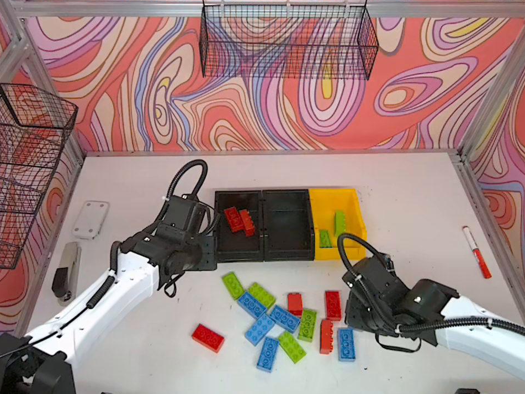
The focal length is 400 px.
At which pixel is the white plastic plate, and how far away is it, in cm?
(93, 215), 107.3 cm
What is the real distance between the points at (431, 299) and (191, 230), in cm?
38.6
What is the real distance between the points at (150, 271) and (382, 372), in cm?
56.0
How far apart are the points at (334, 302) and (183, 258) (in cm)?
43.0
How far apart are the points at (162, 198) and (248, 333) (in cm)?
37.6
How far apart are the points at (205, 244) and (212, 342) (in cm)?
23.3
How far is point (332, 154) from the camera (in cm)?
127.6
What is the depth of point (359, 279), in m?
0.632
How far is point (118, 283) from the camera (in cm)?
52.7
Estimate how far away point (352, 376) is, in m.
0.833
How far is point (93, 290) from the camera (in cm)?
50.7
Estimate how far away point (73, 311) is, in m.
0.477
